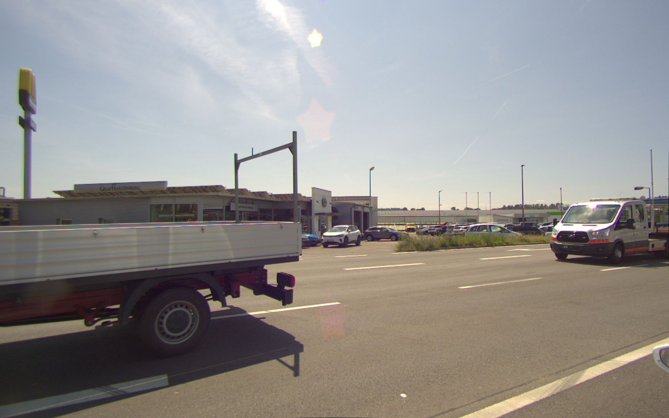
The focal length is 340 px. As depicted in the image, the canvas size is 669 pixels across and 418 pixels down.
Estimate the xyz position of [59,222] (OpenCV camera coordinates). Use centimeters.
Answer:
(-364, 14, 450)

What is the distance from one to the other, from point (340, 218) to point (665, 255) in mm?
32398

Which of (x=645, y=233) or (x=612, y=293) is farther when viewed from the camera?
(x=645, y=233)

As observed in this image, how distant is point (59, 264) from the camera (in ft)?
9.78

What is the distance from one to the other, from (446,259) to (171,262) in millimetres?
10097

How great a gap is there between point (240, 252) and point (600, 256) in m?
14.2

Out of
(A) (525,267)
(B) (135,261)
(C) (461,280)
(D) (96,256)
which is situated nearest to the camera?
(D) (96,256)

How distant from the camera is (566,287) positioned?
7307 mm

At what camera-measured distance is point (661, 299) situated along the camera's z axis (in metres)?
6.19

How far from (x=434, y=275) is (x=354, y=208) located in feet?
145

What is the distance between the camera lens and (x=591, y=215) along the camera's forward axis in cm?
1377

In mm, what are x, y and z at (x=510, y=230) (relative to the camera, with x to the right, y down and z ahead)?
(10647, 1132, 21096)

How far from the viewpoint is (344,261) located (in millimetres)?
11696

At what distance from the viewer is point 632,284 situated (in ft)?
25.0

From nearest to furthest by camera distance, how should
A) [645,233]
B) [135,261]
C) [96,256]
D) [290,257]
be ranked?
1. [96,256]
2. [135,261]
3. [290,257]
4. [645,233]

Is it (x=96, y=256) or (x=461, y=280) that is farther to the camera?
(x=461, y=280)

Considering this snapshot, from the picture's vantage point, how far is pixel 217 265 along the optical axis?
12.6ft

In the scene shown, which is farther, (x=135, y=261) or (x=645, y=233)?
(x=645, y=233)

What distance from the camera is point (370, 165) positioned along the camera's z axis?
52.1 meters

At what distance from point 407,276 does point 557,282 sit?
3.31 meters

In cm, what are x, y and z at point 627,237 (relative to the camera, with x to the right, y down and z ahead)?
(1043, 88, 1233)

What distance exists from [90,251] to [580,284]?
353 inches

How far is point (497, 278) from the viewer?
27.2ft
